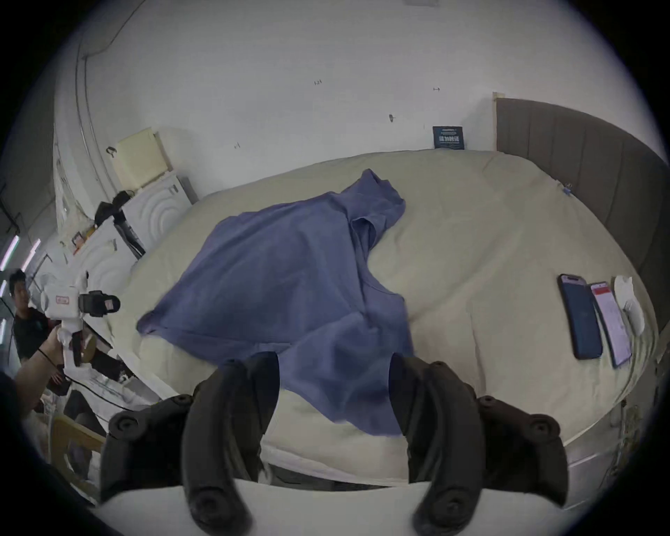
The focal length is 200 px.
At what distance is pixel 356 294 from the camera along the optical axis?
26.4cm

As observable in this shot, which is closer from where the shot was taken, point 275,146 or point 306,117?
point 306,117

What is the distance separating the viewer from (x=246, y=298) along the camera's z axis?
318 millimetres

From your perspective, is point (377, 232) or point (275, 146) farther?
point (275, 146)

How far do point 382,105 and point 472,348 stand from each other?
3.680 feet

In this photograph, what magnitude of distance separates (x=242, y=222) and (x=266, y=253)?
0.23 metres

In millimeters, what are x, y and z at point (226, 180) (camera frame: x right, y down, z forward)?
(-816, -659, 1255)

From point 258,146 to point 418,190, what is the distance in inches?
42.54

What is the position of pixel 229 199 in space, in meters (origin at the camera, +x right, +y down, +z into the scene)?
(-0.560, -0.365, 0.919)

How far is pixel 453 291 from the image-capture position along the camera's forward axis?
24.1 centimetres

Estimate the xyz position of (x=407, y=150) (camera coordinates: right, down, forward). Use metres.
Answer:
(0.381, -0.623, 0.885)

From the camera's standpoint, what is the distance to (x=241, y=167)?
116.7cm

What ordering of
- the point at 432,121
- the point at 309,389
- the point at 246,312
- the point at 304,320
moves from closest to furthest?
the point at 309,389, the point at 304,320, the point at 246,312, the point at 432,121

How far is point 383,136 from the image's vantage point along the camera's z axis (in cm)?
90.7

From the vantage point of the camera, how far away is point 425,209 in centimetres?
39.3

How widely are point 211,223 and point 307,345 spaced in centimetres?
72.1

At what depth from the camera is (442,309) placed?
8.99 inches

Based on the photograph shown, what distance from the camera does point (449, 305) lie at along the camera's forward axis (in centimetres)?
22.9

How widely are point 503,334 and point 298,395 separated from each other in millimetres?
261

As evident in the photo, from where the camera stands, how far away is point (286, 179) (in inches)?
34.95

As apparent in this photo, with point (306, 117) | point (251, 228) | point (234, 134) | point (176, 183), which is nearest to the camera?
point (251, 228)

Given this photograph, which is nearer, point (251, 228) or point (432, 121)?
point (251, 228)

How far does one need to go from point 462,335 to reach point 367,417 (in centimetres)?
14.2
